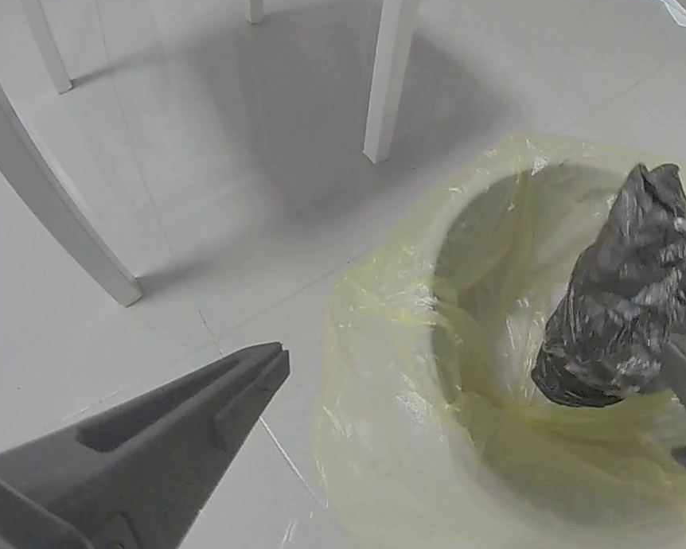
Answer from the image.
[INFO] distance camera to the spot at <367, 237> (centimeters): 48.1
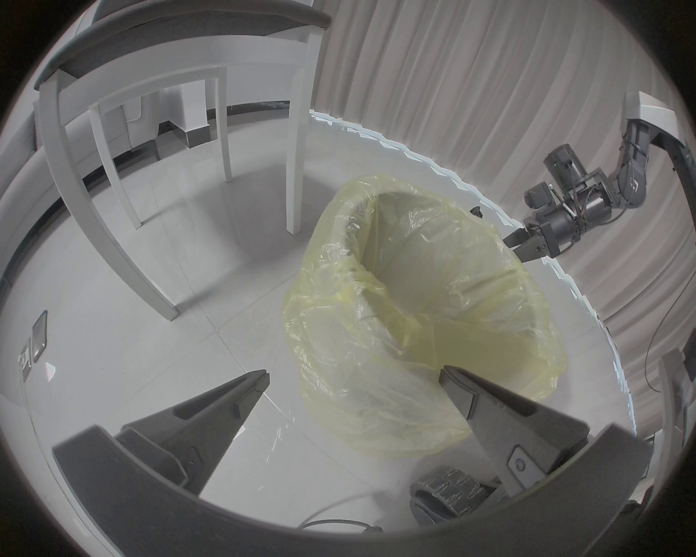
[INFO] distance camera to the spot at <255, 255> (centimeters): 39.7
